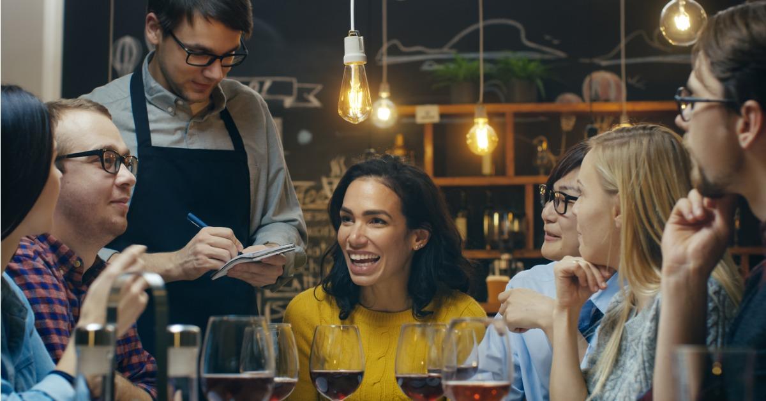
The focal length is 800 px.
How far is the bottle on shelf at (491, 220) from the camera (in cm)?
530.9
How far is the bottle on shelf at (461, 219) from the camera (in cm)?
542.2
